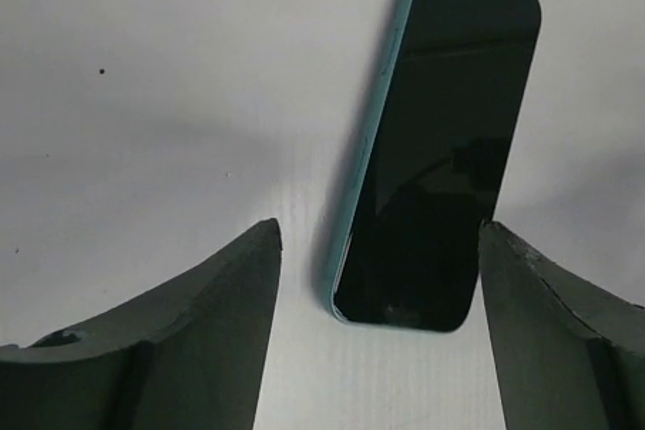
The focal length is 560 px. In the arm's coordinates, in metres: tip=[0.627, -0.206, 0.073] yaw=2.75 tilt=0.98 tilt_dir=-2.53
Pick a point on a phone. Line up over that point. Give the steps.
Phone: at (420, 191)
Going straight down, the gripper lands at: (285, 205)
Offset right in the image ≈ 0.052 m
Offset up in the image ≈ 0.001 m
Image right, in the arm's axes = (cos(yaw), sin(yaw)) = (cos(2.75), sin(2.75)) = (-0.924, 0.382)
Image up, in the arm's axes = (-sin(yaw), cos(yaw)) = (-0.382, -0.924)
Move = offset right × image right + offset up × image up = 0.052 × (-0.924, 0.382) + 0.001 × (-0.382, -0.924) = (-0.048, 0.019) m
Target = tip + move = (0.627, -0.206) + (-0.048, 0.019) = (0.579, -0.187) m
Distance to move = √((-0.048)² + 0.019²) = 0.052 m
Already lined up (within 0.02 m)? 0.052 ≥ 0.02, so no
